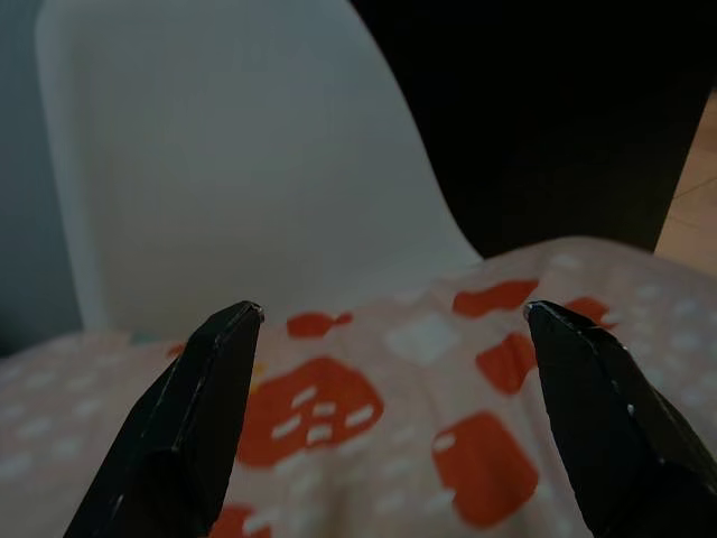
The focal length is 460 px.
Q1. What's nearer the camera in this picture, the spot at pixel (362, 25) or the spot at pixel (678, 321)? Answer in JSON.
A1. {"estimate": "spot at pixel (678, 321)"}

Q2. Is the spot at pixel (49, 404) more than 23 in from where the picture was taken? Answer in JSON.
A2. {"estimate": false}

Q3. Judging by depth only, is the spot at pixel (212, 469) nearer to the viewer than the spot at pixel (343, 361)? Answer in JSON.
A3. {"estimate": true}

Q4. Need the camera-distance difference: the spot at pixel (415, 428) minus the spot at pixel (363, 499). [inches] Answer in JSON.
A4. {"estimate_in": 1.8}

